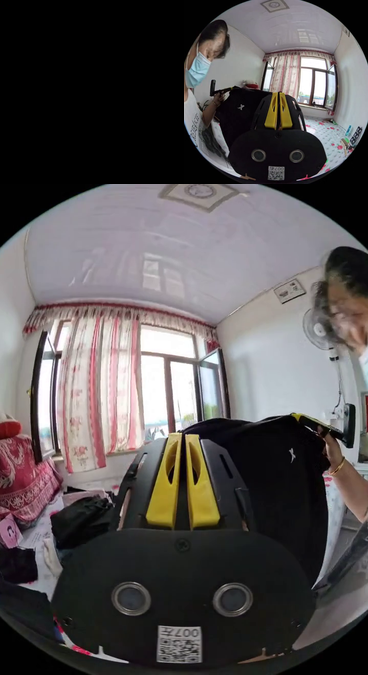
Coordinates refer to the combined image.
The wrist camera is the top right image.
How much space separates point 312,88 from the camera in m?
2.17

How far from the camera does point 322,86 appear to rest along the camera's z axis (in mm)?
1948

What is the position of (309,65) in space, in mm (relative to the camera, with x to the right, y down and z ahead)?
(1600, -1403, 2063)

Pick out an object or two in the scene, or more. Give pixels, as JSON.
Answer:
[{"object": "flowered bed", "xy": [322, 130]}]

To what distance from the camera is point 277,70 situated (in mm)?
2710

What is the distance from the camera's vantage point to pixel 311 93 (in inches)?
86.09

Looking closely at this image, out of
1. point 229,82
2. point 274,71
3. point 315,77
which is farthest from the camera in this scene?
point 274,71

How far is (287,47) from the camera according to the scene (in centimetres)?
202.2

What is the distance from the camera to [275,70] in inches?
109.80

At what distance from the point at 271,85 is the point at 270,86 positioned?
0.110 feet

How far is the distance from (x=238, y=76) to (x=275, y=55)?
213.3 centimetres

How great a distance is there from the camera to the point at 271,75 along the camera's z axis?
300.9 centimetres

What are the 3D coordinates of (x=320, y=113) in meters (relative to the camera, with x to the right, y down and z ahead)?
(1.928, 0.841, 1.780)

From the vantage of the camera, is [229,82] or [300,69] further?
[300,69]

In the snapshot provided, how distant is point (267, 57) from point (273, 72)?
38.54 inches

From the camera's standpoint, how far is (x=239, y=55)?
152.0 centimetres

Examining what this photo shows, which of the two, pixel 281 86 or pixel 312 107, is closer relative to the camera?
pixel 312 107

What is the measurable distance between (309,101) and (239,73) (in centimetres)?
331.1
